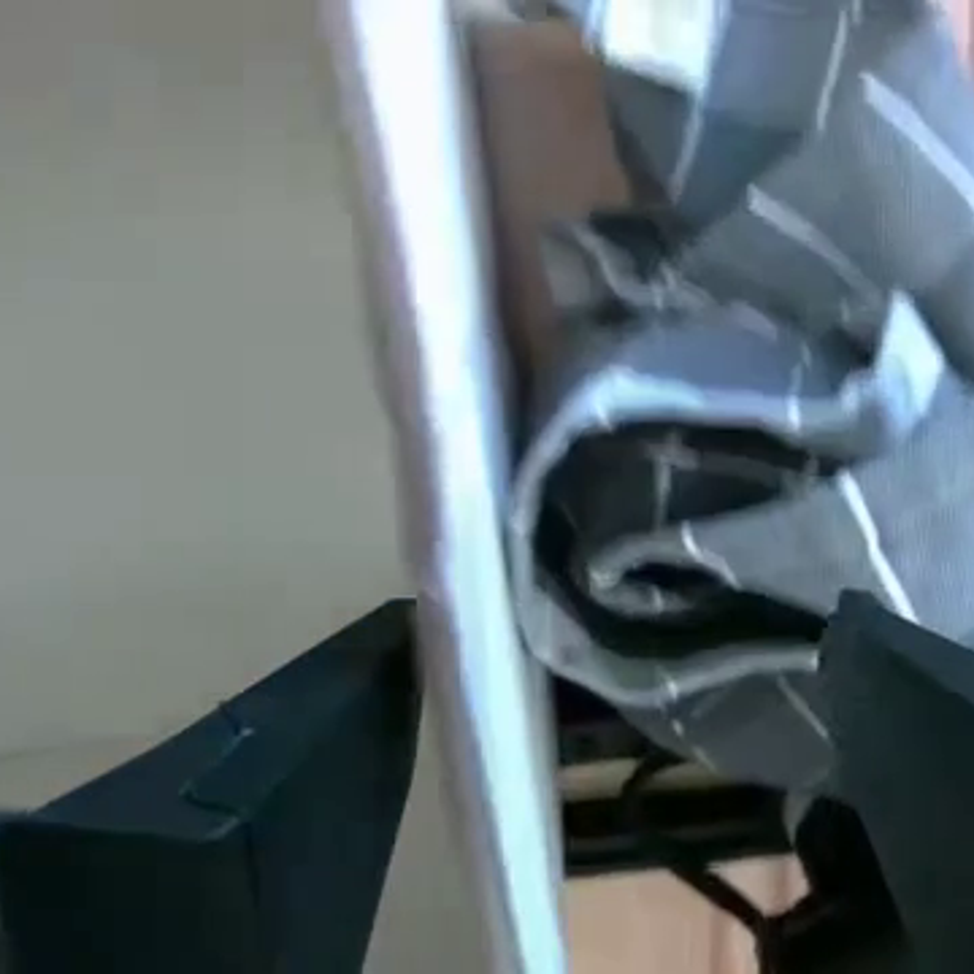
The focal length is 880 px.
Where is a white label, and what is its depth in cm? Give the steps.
Position in the image: (658, 39)
Edges: (601, 47), (712, 47)
Apparent size = 712 - 601 = 111 px
Physical size ≈ 2.7 cm
Depth = focal length * physical size / apparent size = 880 * 2.7 / 111 = 21.4 cm
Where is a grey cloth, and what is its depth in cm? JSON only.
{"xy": [796, 447], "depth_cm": 17.3}
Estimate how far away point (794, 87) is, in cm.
20.3
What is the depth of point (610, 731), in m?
0.30
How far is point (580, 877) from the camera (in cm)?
31.0
